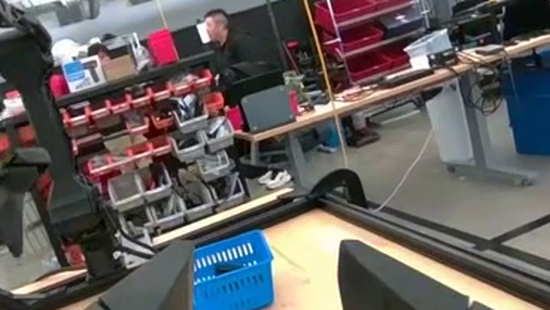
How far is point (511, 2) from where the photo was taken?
197.75 inches

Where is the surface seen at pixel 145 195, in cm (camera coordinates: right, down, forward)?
(-63.6, 20.1, 229.2)

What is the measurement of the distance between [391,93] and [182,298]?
2.575m

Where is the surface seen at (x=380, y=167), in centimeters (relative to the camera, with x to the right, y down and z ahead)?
(83.1, 10.8, 399.2)

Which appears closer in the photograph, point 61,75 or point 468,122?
point 61,75

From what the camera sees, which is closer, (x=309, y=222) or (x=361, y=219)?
(x=361, y=219)

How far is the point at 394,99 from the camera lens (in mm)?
2604

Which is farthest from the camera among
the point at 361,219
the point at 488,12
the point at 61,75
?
the point at 488,12

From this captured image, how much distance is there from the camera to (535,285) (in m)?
0.432

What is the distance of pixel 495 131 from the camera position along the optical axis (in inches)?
153.49

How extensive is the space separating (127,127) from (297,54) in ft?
9.434

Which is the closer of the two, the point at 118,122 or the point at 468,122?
the point at 118,122

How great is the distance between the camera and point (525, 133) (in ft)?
10.935

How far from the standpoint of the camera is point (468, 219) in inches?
106.27

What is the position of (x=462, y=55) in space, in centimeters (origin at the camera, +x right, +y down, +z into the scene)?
(106.2, -56.3, 293.0)

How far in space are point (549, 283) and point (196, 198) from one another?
6.921ft

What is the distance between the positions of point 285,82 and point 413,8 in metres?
3.276

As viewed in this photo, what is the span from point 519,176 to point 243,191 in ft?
5.432

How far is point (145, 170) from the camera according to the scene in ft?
7.826

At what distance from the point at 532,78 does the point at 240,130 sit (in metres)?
1.876

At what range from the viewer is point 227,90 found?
2484 millimetres

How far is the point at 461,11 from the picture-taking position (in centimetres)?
523.1

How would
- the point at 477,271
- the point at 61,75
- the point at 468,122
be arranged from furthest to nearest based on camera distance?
1. the point at 468,122
2. the point at 61,75
3. the point at 477,271
